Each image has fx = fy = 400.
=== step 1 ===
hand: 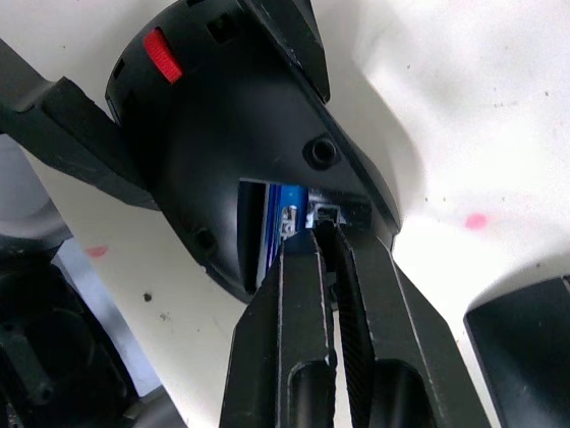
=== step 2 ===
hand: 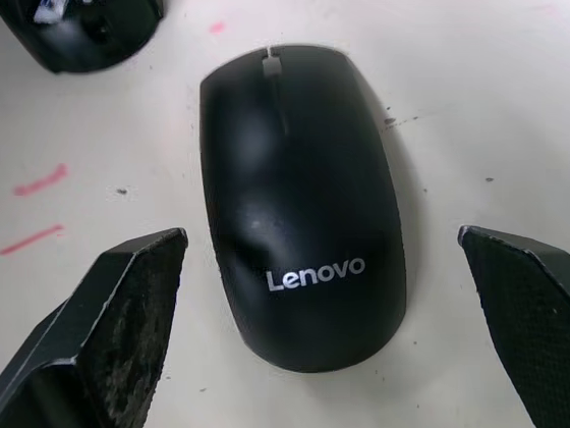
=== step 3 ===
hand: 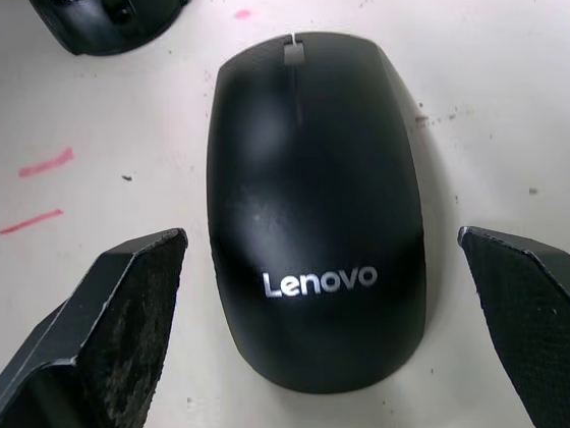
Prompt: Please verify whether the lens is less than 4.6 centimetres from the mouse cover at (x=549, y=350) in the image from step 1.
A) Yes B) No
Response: B) No

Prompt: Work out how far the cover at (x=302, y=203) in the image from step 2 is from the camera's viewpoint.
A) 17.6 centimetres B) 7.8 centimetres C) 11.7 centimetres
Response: C) 11.7 centimetres

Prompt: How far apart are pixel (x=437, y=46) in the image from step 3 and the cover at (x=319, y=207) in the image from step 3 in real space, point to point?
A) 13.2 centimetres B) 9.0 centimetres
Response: B) 9.0 centimetres

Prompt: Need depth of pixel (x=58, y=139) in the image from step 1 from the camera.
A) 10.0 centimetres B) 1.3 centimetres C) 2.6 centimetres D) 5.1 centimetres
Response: A) 10.0 centimetres

